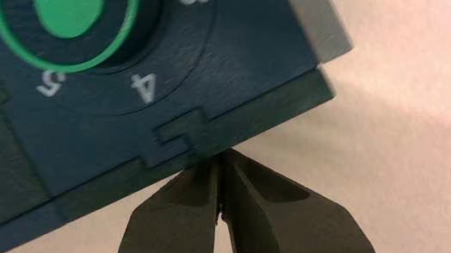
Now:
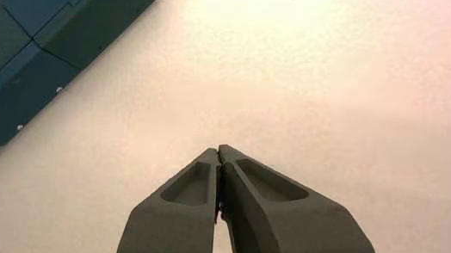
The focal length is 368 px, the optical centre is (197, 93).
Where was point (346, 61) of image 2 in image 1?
out of view
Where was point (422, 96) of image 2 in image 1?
out of view
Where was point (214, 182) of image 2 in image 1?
on the gripper
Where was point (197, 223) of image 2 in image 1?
on the gripper
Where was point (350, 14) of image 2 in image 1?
out of view
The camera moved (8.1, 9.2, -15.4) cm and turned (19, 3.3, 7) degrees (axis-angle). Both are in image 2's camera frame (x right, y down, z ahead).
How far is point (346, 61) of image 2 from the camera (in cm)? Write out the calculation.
Same point in image 1: out of view, so can't triangulate
Depth by eye ≈ 32.2 cm
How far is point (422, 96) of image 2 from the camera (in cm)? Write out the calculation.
Same point in image 1: out of view, so can't triangulate
Depth by eye ≈ 31.1 cm
